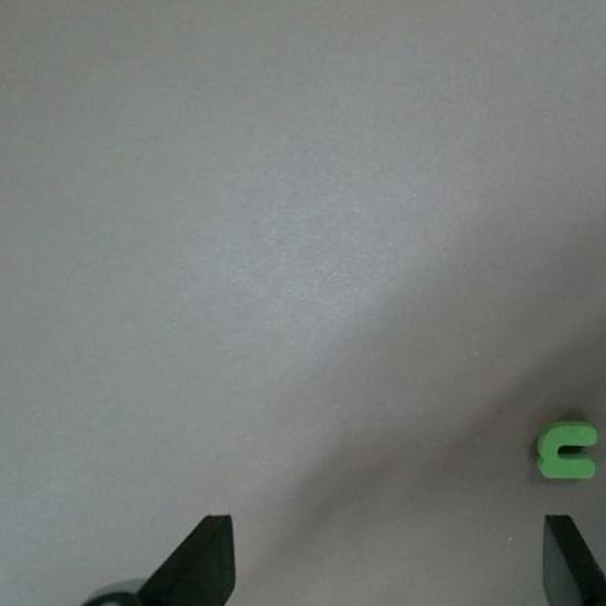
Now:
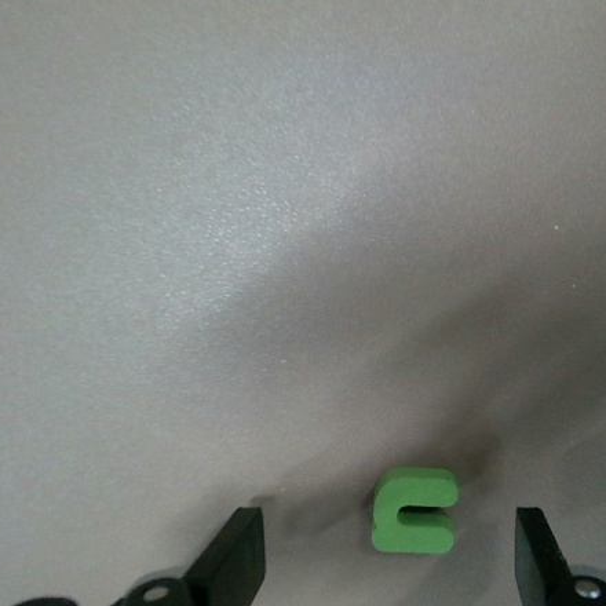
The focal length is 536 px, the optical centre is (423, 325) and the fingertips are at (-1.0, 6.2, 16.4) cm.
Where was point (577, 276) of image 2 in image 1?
out of view
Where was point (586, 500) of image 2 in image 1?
out of view
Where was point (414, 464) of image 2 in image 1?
[564, 417]
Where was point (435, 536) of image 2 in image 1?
[584, 466]
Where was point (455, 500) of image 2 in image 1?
[596, 440]
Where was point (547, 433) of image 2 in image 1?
out of view
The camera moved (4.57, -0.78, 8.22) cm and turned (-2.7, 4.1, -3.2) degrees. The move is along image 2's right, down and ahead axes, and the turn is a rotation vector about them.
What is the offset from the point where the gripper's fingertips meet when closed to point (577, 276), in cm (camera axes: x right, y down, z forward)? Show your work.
Same point in image 1: out of view, so can't triangulate
Depth: about 15.4 cm
Right of the camera = (x - centre x) * depth / focal length = (577 - 423) * 15.4 / 536 = 4.4 cm
Down from the camera = (y - centre y) * depth / focal length = (276 - 325) * 15.4 / 536 = -1.4 cm
From the fingertips = (right, down, depth) - fingertips = (4.4, -1.4, 15.4) - (-1.0, 6.2, 16.4) = (5.4, -7.6, -1.0) cm
Would closing now pinch that exact spot? no
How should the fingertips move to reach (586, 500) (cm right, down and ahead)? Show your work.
Same point in image 1: out of view, so can't triangulate
Depth: about 16.3 cm
Right of the camera = (x - centre x) * depth / focal length = (586 - 423) * 16.3 / 536 = 5.0 cm
Down from the camera = (y - centre y) * depth / focal length = (500 - 325) * 16.3 / 536 = 5.3 cm
From the fingertips = (right, down, depth) - fingertips = (5.0, 5.3, 16.3) - (-1.0, 6.2, 16.4) = (6.0, -0.9, -0.1) cm
Would closing now pinch that exact spot? no
